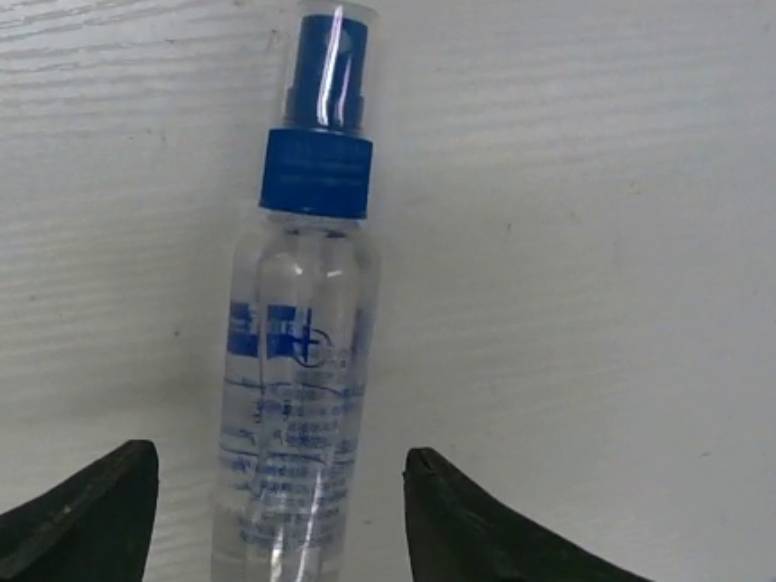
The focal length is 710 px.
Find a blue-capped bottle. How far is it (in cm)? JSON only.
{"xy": [303, 291], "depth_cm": 14.5}
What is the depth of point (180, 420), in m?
0.176
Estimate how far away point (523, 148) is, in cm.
16.9
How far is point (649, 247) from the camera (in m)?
0.182
